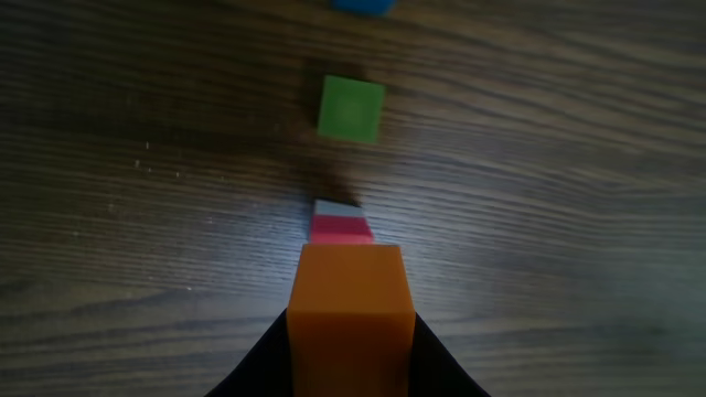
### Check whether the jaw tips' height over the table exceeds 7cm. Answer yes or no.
Yes

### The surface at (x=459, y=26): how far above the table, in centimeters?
0.0cm

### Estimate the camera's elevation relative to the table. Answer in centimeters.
18.6cm

